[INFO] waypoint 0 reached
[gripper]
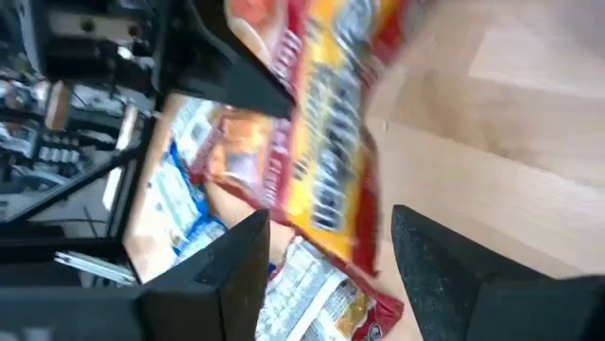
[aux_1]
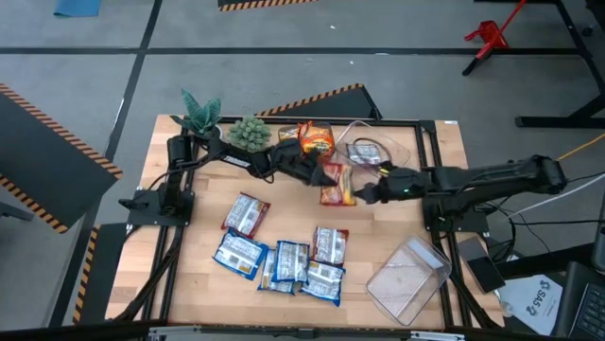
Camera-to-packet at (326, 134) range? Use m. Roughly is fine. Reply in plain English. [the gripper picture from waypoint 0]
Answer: From where the picture was taken, the packet at (326, 134) is about 0.14 metres away.
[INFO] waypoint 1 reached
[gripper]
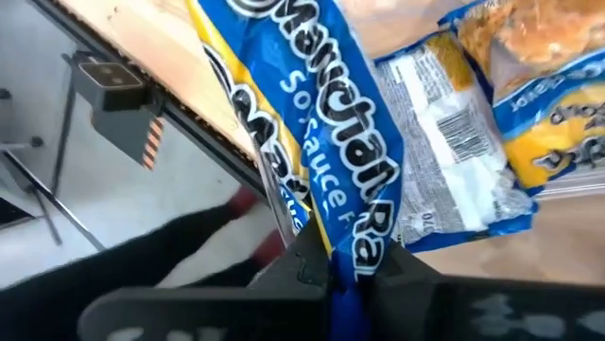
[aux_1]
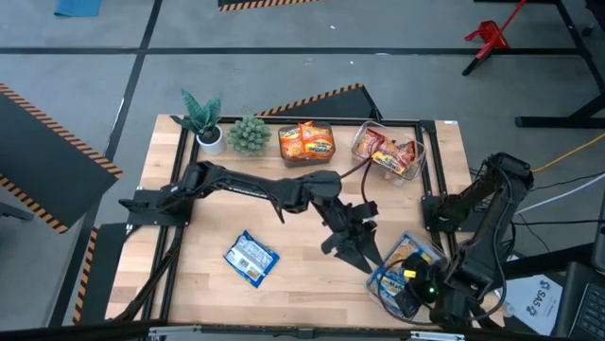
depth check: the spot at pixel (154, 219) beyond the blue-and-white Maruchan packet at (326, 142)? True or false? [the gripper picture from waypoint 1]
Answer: True.
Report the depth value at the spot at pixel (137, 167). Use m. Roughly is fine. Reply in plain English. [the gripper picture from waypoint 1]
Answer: The distance between the lens and the spot at pixel (137, 167) is 1.60 metres.
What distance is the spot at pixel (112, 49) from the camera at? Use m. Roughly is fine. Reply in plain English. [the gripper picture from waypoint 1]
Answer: The camera depth at the spot at pixel (112, 49) is 0.34 metres.
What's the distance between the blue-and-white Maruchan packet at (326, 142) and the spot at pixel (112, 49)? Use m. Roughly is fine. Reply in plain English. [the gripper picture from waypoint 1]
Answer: The distance of the blue-and-white Maruchan packet at (326, 142) from the spot at pixel (112, 49) is about 0.37 metres.
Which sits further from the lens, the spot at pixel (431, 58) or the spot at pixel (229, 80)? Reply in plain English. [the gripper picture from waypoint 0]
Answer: Between the spot at pixel (431, 58) and the spot at pixel (229, 80), the one that lies farther from the camera is the spot at pixel (431, 58).
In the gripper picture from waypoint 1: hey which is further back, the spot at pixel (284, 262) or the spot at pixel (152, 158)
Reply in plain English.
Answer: Measured from the camera, the farther of the spot at pixel (284, 262) and the spot at pixel (152, 158) is the spot at pixel (152, 158).
